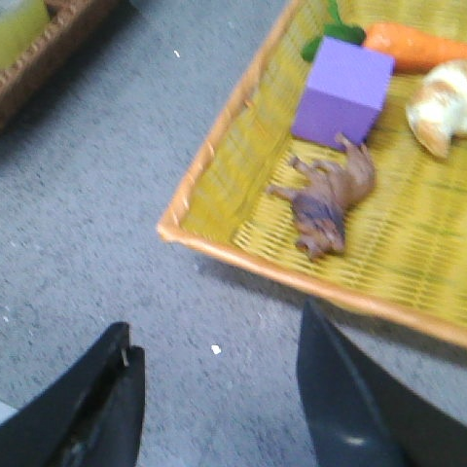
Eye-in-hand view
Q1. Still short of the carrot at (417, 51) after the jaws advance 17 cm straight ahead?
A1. yes

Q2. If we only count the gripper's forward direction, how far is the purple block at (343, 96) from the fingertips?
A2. approximately 27.9 cm

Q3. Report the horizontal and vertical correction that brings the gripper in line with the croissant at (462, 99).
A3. right 19.6 cm, up 2.7 cm

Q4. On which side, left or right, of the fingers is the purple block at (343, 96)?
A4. right

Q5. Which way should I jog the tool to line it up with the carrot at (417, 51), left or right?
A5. right

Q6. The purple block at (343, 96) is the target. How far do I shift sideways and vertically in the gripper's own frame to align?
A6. right 9.8 cm, up 3.2 cm

